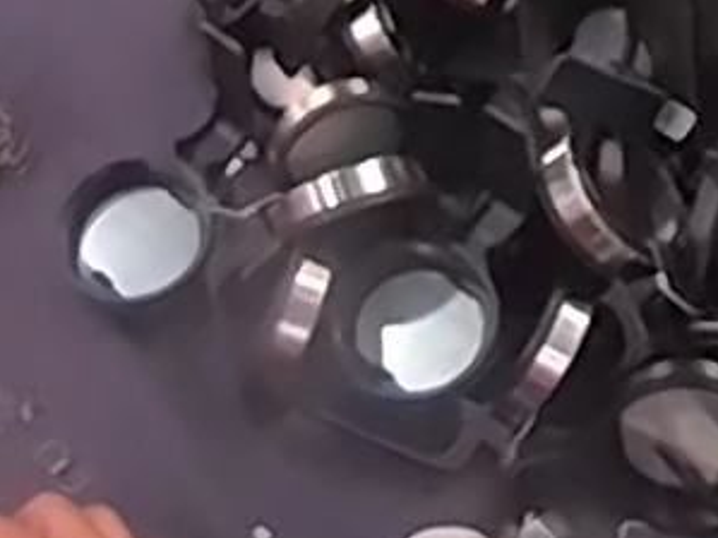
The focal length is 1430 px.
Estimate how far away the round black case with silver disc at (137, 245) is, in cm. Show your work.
Edges: (131, 159), (131, 312)
Actual size ~ 6.8 cm
Apparent size = 312 - 159 = 153 px
Depth = focal length * actual size / apparent size = 1430 * 6.8 / 153 = 63.6 cm
